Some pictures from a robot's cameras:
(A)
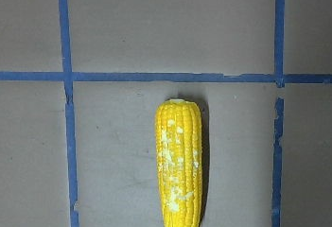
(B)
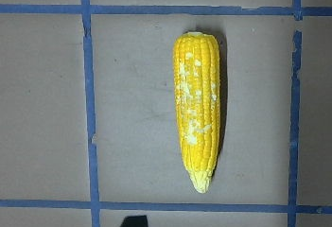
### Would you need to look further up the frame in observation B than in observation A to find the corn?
Yes.

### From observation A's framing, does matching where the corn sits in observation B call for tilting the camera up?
No.

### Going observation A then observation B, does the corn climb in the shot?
Yes.

